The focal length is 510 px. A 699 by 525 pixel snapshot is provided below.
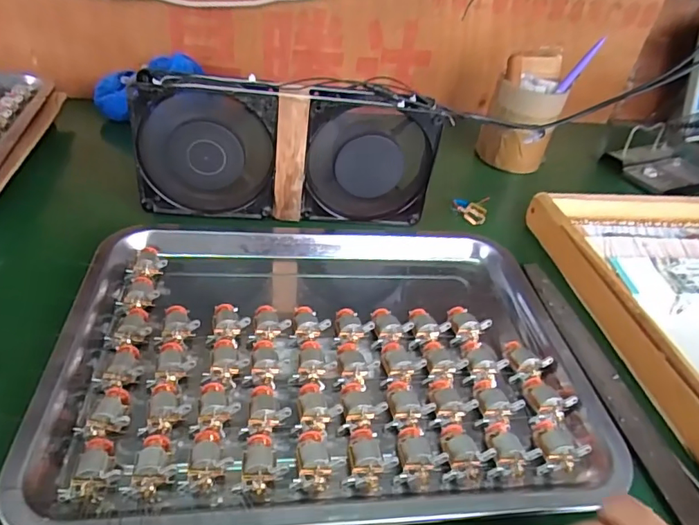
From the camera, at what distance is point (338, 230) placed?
515 millimetres

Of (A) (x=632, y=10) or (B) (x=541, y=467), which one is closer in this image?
(B) (x=541, y=467)

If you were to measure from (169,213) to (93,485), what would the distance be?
27.3cm

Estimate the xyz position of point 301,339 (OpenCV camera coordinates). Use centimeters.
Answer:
(-3.4, 5.5, 36.5)

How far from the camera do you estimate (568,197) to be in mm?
524

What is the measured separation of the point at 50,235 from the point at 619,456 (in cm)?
55.4

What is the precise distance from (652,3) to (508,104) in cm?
29.5

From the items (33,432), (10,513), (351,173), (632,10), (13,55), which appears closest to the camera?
(10,513)

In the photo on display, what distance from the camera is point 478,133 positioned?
664mm

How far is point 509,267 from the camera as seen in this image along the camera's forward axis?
455mm

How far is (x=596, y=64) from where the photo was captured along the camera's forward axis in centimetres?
73.2

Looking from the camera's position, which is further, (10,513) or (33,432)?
(33,432)

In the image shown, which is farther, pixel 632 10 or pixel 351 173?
pixel 632 10

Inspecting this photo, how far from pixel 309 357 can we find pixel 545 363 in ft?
0.55

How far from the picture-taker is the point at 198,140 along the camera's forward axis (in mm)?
445

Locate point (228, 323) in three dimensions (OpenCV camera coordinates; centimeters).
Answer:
(-8.6, 4.3, 36.3)

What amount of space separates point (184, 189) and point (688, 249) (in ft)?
1.57

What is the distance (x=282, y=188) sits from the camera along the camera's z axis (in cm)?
47.2

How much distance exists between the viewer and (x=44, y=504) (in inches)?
10.58

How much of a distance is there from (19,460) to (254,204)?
28.0 centimetres

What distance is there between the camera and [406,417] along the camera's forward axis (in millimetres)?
320

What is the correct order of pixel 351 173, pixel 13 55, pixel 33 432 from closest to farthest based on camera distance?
1. pixel 33 432
2. pixel 351 173
3. pixel 13 55

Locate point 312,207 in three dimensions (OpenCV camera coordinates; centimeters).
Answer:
(-3.6, -5.3, 49.8)
